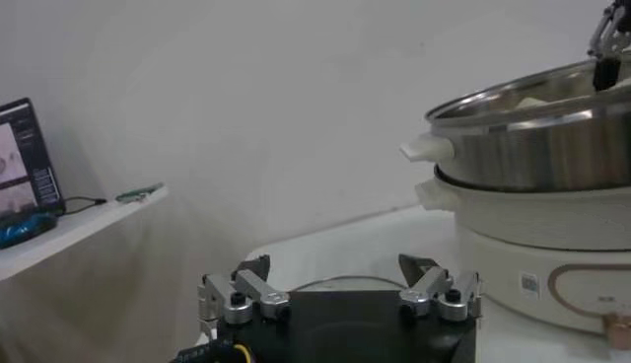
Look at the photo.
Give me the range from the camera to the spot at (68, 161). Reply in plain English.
The spot at (68, 161) lies at roughly 76.7 cm from the camera.

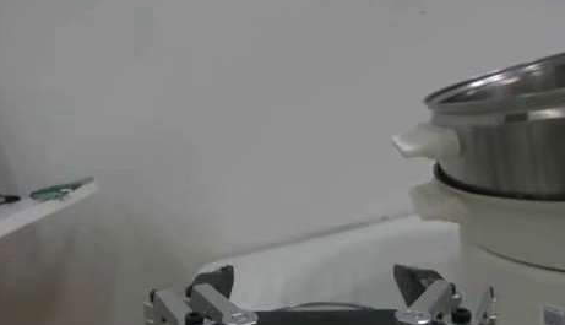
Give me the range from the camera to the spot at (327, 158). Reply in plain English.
The spot at (327, 158) lies at roughly 69.9 cm from the camera.

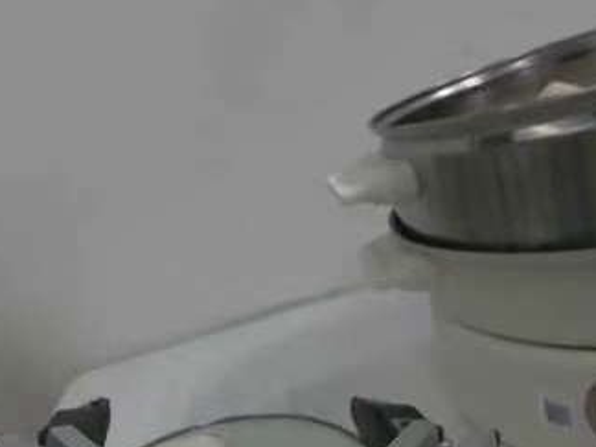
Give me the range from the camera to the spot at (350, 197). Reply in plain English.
The spot at (350, 197) lies at roughly 37.8 cm from the camera.

